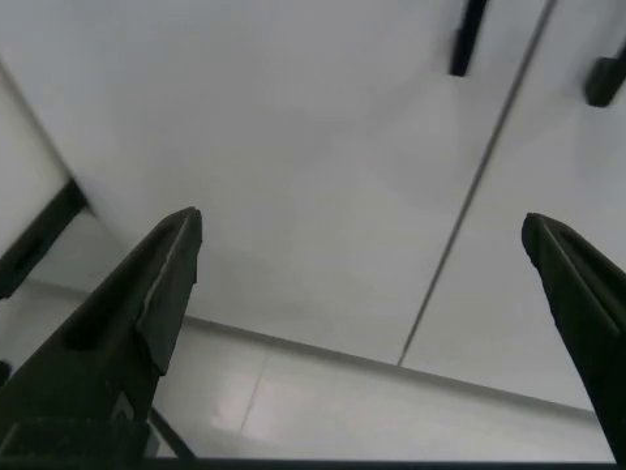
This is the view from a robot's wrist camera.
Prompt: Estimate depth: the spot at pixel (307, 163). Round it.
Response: 0.37 metres

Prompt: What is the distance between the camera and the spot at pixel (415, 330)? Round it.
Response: 0.54 metres

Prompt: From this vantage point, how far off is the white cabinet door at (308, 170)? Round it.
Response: 0.38 metres

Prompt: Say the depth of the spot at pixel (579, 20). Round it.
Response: 0.23 metres

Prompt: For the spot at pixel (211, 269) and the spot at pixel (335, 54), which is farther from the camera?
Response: The spot at pixel (211, 269)

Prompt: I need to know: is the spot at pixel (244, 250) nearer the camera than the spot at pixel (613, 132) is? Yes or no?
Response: No

